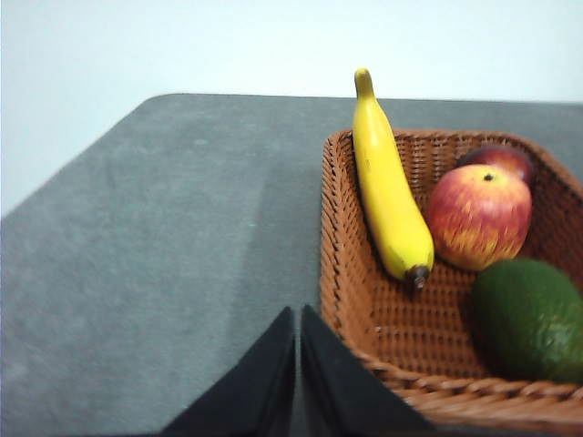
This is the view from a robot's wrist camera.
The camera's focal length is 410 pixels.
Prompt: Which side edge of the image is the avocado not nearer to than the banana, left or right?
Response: left

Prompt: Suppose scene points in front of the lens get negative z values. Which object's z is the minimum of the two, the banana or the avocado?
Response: the banana

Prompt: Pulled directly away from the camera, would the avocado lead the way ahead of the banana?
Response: no

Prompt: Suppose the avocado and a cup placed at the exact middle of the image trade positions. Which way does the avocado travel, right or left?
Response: left

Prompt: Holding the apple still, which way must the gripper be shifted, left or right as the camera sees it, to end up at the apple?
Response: right

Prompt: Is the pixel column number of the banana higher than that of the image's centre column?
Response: yes

